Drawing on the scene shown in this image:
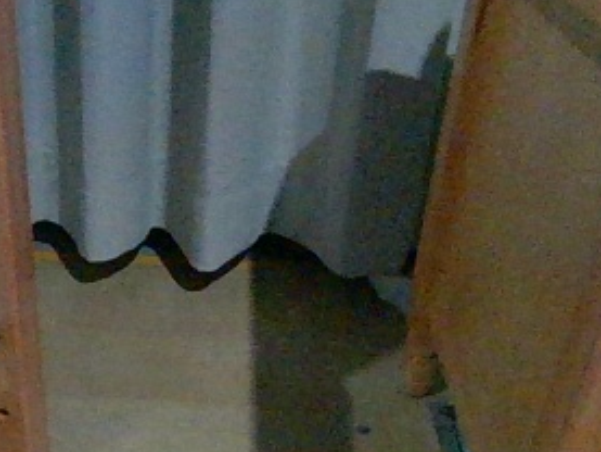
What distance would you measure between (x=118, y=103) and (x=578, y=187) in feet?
1.837

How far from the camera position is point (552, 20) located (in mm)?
570

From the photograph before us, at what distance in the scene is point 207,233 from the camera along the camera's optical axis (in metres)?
0.999

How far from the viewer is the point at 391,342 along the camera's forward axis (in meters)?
0.998

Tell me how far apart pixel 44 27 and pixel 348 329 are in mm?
477

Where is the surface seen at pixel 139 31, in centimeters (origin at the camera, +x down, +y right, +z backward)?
(-20.2, -16.9, -90.6)

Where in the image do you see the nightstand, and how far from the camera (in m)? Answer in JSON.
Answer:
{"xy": [571, 185], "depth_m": 0.514}

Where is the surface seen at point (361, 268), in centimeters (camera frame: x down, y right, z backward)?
(5.2, 6.9, -105.2)

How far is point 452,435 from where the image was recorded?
0.863 metres

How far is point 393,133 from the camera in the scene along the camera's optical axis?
966mm

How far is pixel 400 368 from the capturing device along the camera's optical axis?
3.140 ft

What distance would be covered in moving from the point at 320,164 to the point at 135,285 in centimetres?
27.3

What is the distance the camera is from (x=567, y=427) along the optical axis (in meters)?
0.493

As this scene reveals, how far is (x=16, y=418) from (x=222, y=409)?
11.63 inches

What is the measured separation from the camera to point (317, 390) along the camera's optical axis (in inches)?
35.71
